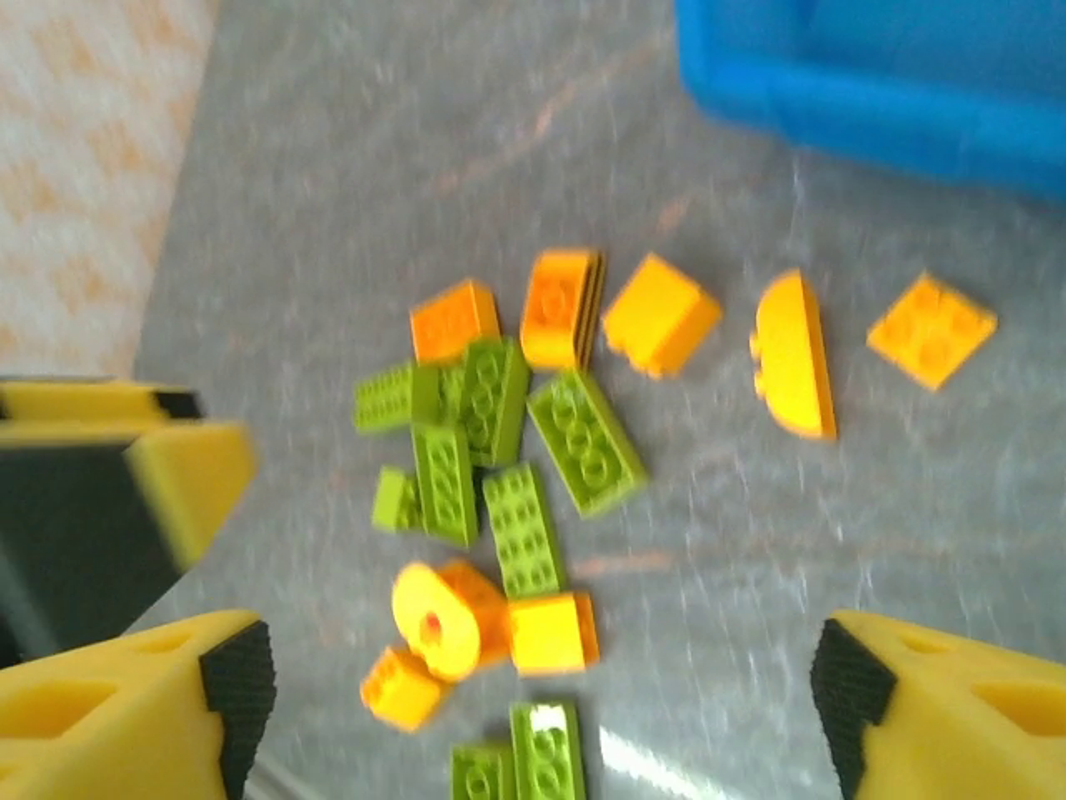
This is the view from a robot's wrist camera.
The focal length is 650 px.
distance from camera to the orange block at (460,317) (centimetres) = 36.4
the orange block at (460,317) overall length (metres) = 0.053
